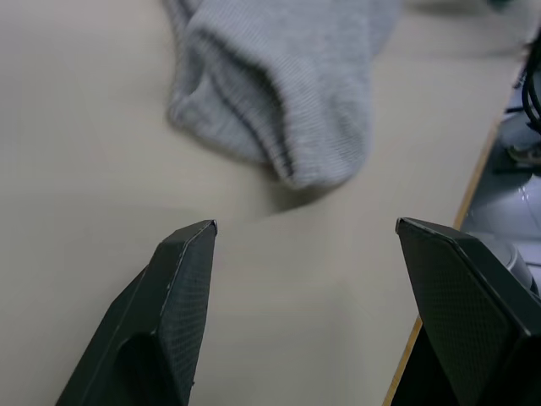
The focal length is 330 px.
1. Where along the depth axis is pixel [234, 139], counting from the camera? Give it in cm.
11.5 cm
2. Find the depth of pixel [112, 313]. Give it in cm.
6.1 cm
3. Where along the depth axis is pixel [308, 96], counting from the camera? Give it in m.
0.122 m
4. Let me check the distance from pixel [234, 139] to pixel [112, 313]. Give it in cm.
7.0 cm
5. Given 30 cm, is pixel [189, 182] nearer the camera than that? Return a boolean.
True
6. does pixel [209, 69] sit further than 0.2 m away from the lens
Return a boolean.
False
